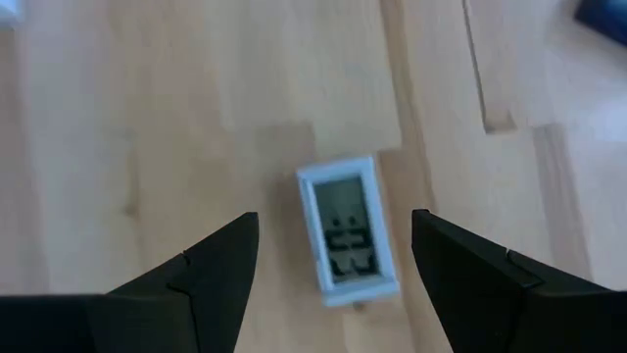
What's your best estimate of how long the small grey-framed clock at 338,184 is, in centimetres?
6.5 centimetres
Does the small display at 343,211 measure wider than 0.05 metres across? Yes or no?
No
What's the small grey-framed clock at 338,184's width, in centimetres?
3.6 centimetres
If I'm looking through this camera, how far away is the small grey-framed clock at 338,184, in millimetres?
152 millimetres
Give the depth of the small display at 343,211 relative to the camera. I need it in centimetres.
15.2 centimetres
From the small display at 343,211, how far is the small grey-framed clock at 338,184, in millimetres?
13 millimetres
